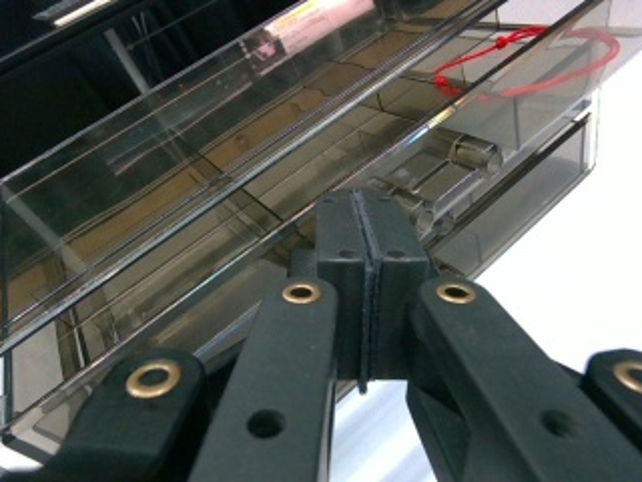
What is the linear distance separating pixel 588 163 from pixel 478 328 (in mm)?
186

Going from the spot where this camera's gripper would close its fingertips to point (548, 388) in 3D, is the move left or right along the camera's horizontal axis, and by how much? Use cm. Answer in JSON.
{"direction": "right", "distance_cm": 1.9}

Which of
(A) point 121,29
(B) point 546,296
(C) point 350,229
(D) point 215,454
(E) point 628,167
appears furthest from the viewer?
(A) point 121,29

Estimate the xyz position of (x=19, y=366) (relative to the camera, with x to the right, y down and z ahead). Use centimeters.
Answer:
(-6.2, 2.6, 8.9)

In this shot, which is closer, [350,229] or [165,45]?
[350,229]

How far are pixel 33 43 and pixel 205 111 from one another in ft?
2.791

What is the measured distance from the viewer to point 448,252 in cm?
17.4

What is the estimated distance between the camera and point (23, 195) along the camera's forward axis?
0.189 m

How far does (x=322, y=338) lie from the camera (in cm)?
6.6

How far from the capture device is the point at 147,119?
20.7cm

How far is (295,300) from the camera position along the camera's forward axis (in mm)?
75

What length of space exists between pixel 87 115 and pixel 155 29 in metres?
0.377

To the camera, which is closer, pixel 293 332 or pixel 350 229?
pixel 293 332

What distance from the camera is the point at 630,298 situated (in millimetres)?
163

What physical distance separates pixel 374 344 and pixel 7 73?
1020 millimetres

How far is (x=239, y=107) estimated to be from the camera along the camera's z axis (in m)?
0.222

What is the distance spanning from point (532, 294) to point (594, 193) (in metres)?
0.068

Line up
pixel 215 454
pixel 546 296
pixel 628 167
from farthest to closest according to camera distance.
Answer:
pixel 628 167 > pixel 546 296 > pixel 215 454

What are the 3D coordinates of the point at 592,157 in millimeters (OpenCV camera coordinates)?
(132, -41, 210)

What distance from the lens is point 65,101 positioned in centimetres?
145.3

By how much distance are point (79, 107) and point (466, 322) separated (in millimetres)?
1708

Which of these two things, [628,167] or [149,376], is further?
[628,167]

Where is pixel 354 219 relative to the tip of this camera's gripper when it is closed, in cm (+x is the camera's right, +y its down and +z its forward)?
(-0.3, -0.7, -1.1)

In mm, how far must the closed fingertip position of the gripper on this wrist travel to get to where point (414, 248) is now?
26

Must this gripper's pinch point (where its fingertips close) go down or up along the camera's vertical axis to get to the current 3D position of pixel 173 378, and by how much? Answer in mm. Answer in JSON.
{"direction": "down", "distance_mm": 17}

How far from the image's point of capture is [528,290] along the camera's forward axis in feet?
0.592

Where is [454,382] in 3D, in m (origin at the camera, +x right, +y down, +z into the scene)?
(0.019, 0.021, 0.063)
